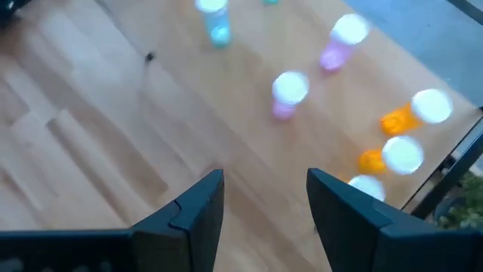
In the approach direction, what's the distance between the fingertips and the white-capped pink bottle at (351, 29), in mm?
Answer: 125mm
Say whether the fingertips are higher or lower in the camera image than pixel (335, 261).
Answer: Higher
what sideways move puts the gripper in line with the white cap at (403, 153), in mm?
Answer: Right by 106mm
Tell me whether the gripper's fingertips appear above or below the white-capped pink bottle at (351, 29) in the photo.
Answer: Below
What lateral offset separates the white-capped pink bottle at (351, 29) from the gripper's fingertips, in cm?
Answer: Right by 7.7cm
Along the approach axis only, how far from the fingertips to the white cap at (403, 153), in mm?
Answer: 69mm
